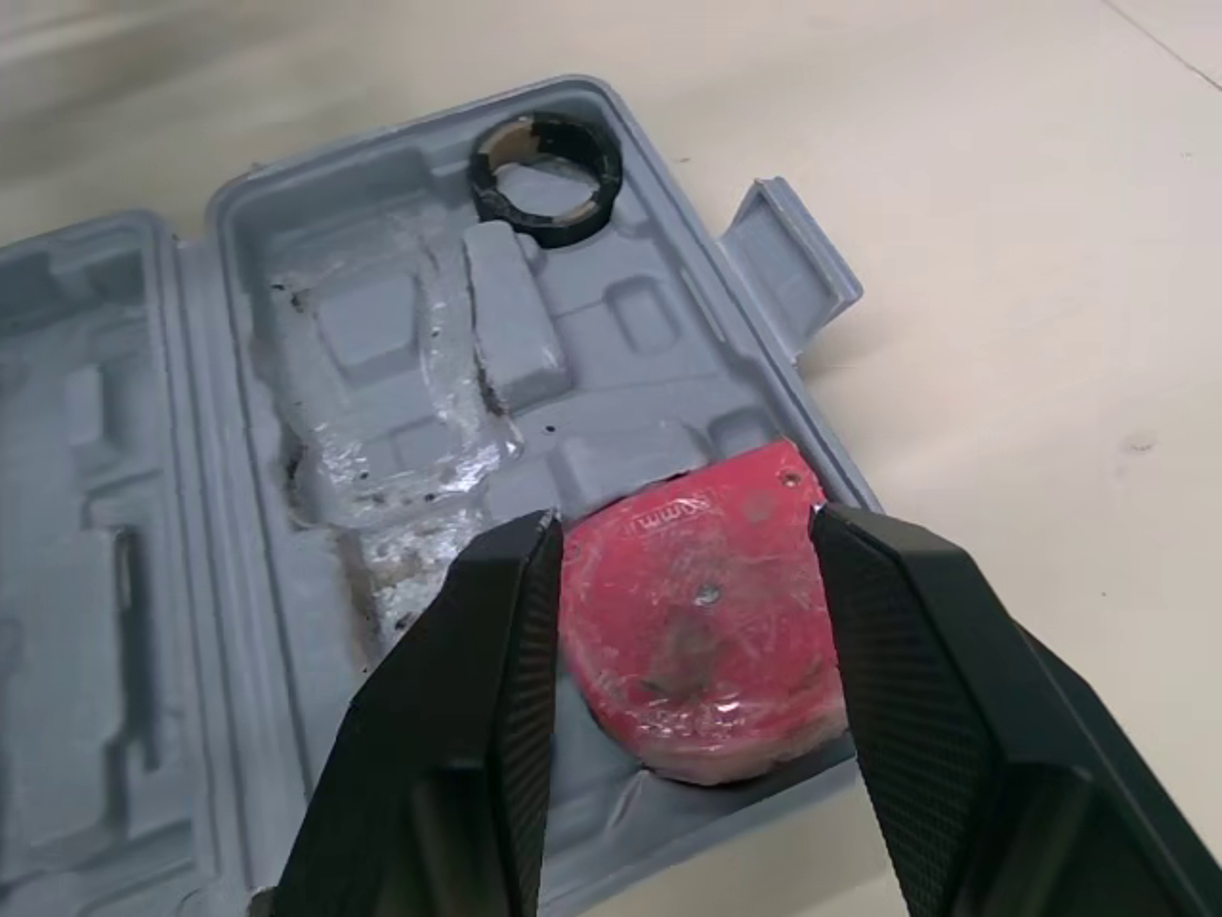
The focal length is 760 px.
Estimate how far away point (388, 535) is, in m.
0.168
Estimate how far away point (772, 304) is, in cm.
17.5
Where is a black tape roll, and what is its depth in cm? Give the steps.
Position in the image: (537, 134)
Endpoints: (473, 151), (612, 201)
Span in pixels = √((612 − 473)² + (201 − 151)²) = 148 px
Physical span ≈ 4.3 cm
Distance from the camera = focal length × physical span ÷ span in pixels = 760 × 4.3 ÷ 148 = 22.1 cm
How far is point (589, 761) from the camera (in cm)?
14.2
